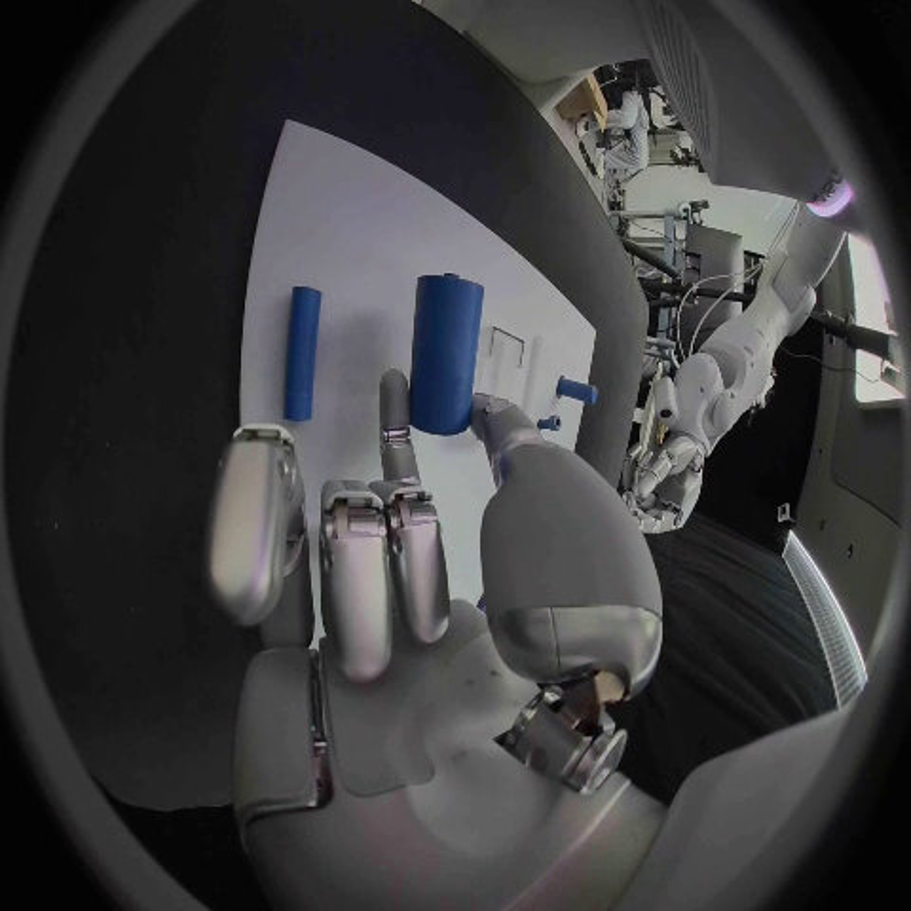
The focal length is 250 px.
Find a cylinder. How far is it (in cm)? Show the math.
Position in the image: (304, 302)
Opposite edges: (296, 420), (306, 288)
Span in the image = √((306 - 296)² + (420 - 288)²) = 132 px
True span ≈ 5.0 cm
Distance = focal length · true span / span in the image = 250 · 5.0 / 132 = 9.5 cm
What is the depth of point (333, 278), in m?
0.114
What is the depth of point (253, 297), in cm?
9.2
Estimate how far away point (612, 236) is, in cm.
30.8
